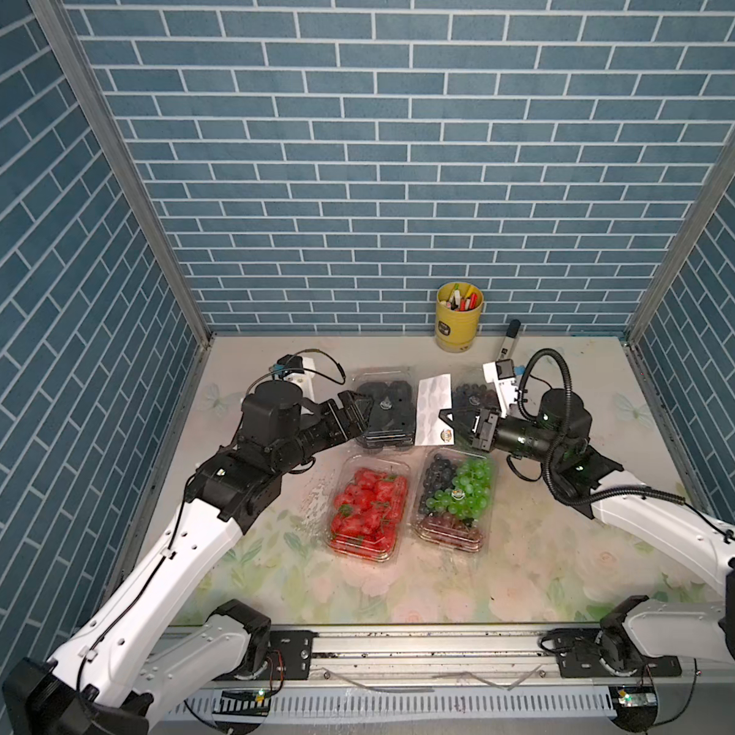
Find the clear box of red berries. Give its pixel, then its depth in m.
(367, 501), 0.870 m
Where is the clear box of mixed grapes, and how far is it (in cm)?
(456, 492), 85.1 cm
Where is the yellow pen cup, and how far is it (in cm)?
(460, 309), 109.4 cm
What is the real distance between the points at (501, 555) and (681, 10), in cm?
97.7
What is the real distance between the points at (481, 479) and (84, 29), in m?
1.040
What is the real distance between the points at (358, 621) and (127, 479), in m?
0.556
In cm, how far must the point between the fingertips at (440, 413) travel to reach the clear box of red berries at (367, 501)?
25.0
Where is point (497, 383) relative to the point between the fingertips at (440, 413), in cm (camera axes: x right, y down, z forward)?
8.5, -5.0, -4.7
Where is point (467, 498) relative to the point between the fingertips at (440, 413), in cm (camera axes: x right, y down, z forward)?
5.8, 17.0, 9.5
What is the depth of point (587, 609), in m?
0.810
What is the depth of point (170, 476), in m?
0.959
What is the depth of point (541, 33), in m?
0.743
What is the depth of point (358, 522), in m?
0.859
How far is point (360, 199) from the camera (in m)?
0.972
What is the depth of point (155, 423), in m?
1.049
